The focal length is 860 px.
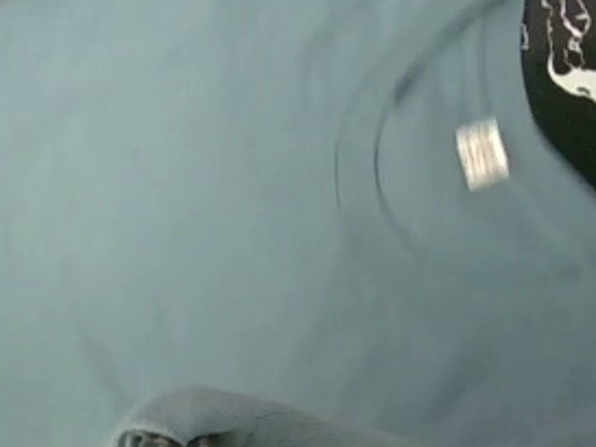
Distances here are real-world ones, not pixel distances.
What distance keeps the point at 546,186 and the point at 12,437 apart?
340 mm

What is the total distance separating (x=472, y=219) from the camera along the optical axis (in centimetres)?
44.1

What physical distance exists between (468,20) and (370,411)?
0.687 feet

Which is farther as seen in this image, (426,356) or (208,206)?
(208,206)

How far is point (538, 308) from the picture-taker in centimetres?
42.0

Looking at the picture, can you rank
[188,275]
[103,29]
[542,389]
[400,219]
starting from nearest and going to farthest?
[542,389]
[400,219]
[188,275]
[103,29]

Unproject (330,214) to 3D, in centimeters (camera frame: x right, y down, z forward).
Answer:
(1.6, -0.4, 46.8)

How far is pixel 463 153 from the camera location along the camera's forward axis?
45.3 cm

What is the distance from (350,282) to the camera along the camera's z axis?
17.89 inches

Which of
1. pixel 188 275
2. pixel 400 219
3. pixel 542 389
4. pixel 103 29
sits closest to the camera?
pixel 542 389

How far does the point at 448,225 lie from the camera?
44.4 centimetres

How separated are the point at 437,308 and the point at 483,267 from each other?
0.030 meters

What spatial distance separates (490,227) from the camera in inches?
17.22

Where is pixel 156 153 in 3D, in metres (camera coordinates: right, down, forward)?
(-0.086, -0.042, 0.520)

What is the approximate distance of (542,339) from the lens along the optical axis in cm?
41.6

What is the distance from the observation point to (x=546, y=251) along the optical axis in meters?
0.425

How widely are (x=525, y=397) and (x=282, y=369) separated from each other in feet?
0.402

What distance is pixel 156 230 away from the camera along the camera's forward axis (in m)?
0.506

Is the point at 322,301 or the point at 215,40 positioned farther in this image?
the point at 215,40

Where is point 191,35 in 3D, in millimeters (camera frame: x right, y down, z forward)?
(-66, -113, 533)

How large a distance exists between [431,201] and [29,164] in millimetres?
267

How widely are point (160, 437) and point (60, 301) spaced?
1.337 ft

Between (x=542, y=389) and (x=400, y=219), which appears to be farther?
(x=400, y=219)
